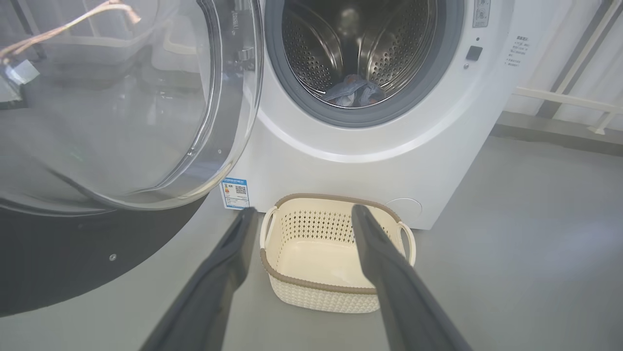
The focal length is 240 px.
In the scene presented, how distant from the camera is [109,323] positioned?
1.336 feet

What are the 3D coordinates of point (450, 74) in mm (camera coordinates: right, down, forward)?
(242, -169, 411)

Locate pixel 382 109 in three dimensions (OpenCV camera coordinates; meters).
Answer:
(0.134, -0.118, 0.458)

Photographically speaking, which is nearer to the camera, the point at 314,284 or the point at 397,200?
the point at 314,284

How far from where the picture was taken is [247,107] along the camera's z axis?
29.9 centimetres

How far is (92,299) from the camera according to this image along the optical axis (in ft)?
1.429

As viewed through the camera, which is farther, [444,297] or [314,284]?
[444,297]

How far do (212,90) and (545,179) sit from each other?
1.252 m

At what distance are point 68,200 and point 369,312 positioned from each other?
46.2cm

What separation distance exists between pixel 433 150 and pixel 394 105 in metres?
0.126

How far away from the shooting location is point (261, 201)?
600 millimetres

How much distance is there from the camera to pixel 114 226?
22.0 cm

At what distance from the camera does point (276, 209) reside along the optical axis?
1.619ft

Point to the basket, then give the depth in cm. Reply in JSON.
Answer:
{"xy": [330, 258], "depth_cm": 56.8}

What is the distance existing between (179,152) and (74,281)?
15.5cm

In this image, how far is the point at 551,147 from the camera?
119.4 cm

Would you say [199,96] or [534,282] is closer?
[199,96]

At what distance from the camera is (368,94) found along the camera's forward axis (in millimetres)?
540
